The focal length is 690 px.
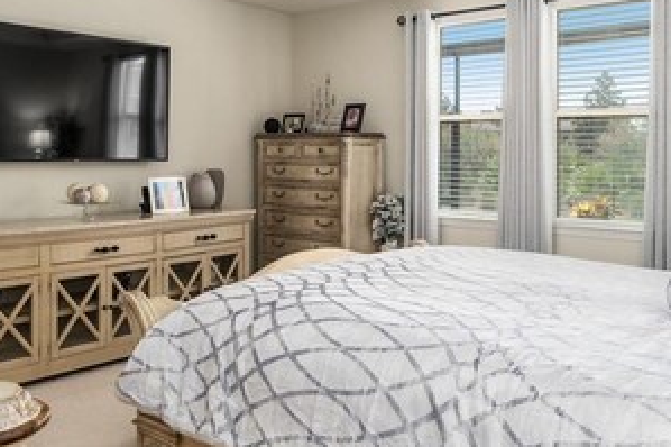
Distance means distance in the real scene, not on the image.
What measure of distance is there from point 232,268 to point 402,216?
1362 millimetres

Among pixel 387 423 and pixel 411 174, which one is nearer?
pixel 387 423

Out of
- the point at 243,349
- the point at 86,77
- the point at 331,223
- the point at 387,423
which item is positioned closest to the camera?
the point at 387,423

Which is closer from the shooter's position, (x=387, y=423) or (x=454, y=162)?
(x=387, y=423)

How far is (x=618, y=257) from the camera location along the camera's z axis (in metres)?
4.49

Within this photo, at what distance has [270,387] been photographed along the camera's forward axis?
207 centimetres

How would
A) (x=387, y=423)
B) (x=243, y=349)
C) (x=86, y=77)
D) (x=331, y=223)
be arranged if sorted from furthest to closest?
(x=331, y=223) → (x=86, y=77) → (x=243, y=349) → (x=387, y=423)

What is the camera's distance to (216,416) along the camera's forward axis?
85.9 inches

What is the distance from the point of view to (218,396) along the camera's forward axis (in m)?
2.19

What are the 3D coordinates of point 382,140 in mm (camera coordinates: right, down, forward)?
(372, -673, 5448)

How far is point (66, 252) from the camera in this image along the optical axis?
3.96 meters

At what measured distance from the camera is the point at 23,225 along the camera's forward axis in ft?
13.0

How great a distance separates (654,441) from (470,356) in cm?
46

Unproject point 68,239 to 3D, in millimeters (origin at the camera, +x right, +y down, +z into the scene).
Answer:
(-1537, 81, 3947)

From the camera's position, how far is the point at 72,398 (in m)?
3.70

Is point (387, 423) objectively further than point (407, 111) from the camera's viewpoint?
No

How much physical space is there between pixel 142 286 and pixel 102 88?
1.34 metres

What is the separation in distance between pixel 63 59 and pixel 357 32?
2.41m

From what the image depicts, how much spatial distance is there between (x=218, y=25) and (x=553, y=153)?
9.05 feet

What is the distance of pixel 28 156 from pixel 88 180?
1.87 ft

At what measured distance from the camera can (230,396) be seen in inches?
85.2

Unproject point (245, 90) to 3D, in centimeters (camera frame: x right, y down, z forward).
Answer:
(-76, -112, 570)

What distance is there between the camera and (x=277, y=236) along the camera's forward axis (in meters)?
5.58
